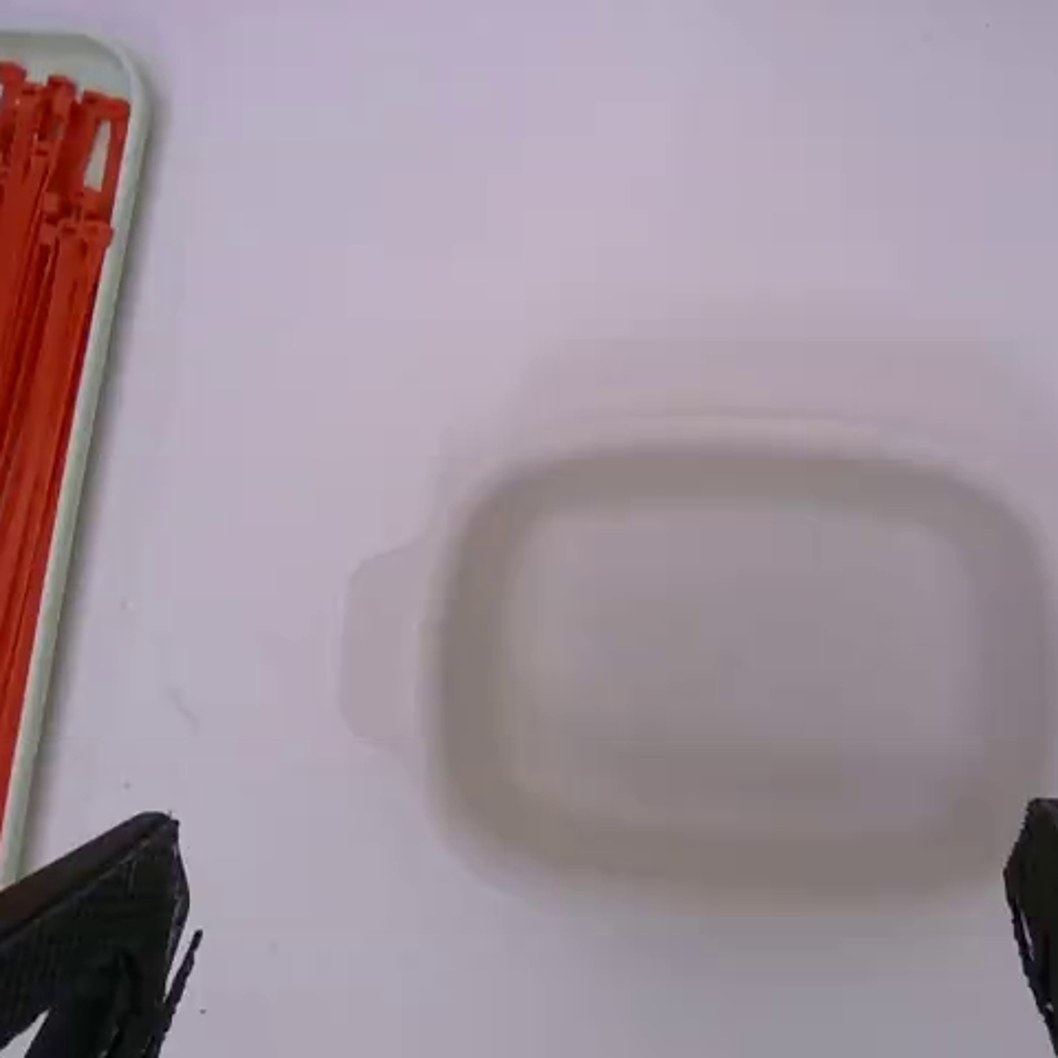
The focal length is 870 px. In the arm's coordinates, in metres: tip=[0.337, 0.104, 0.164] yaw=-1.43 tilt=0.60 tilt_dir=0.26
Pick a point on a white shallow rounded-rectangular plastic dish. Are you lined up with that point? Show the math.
White shallow rounded-rectangular plastic dish: at (739, 640)
Going straight down, the gripper lands at: (656, 728)
Error right in the image ≈ 0.028 m
Error up in the image ≈ 0.028 m
Image right, in the arm's axes = (cos(yaw), sin(yaw)) = (cos(-1.43), sin(-1.43)) = (0.140, -0.990)
Image up, in the arm's axes = (-sin(yaw), cos(yaw)) = (0.990, 0.140)
Move = error right · image right + error up · image up = 0.028 · (0.140, -0.990) + 0.028 · (0.990, 0.140) = (0.032, -0.024) m
Goal = tip + move = (0.337, 0.104) + (0.032, -0.024) = (0.369, 0.080) m
Length of the move = √(0.032² + (-0.024)²) = 0.040 m
Lined up (within 0.02 m)? 0.040 ≥ 0.02, so no
